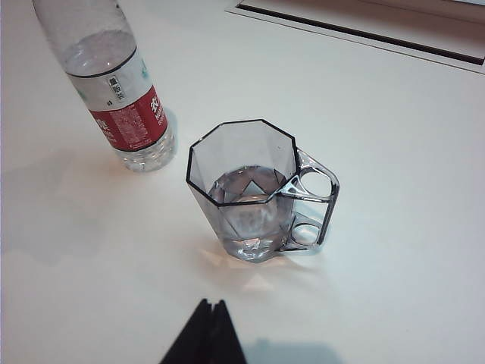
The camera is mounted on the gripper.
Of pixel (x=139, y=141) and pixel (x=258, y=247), pixel (x=258, y=247) is lower.
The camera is 11 in above the table.
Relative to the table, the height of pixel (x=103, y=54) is 6 in.
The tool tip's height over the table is 7 in.
